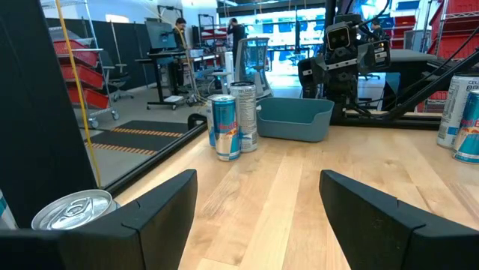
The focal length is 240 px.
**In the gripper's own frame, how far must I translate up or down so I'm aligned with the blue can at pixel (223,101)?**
down 0.051 m

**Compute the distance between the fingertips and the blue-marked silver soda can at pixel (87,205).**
0.174 m

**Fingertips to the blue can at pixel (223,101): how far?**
0.429 m

